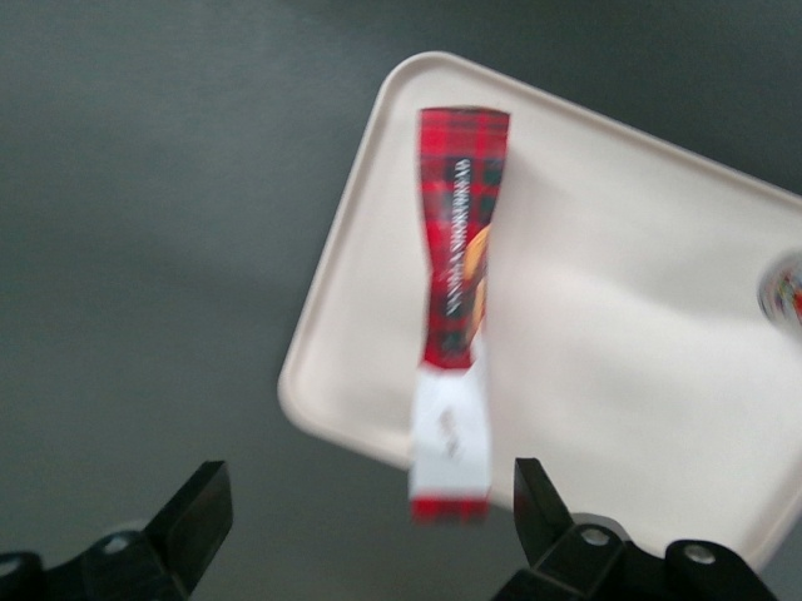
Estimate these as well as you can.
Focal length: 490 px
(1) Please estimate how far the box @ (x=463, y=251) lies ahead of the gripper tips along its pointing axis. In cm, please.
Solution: Something like 12.6 cm.
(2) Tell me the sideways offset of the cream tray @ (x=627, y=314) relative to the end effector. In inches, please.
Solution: 6.5 in to the right, more or less.
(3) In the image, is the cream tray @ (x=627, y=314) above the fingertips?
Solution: Yes.
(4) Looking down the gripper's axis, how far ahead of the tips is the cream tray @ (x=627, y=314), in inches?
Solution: 6.7 in more.
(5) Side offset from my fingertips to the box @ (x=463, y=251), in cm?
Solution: 4.6 cm to the right to line up with the box @ (x=463, y=251).
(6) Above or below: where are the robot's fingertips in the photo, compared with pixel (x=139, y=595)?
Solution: In the photo, the robot's fingertips are above pixel (x=139, y=595).
